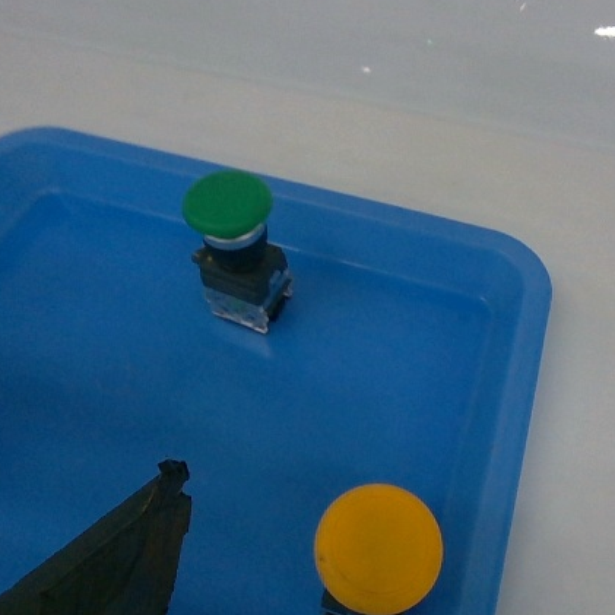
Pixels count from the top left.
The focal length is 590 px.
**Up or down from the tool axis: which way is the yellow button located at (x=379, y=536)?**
down

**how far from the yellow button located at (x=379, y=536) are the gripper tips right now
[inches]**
3.2 in

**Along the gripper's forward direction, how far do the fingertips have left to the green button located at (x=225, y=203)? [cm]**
16.9 cm

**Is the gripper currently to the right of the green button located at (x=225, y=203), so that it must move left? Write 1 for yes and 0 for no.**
1

